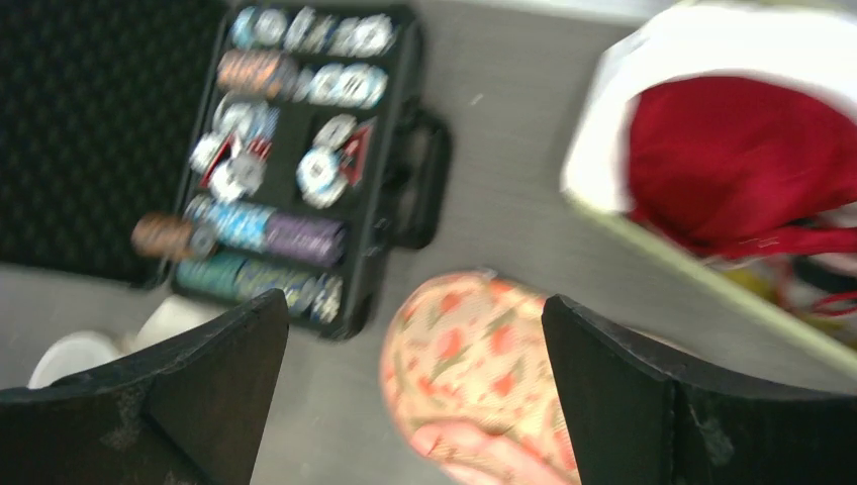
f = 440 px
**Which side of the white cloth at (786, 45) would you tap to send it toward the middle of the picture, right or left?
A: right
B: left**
A

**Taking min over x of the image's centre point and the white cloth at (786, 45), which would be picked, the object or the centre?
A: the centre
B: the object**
A

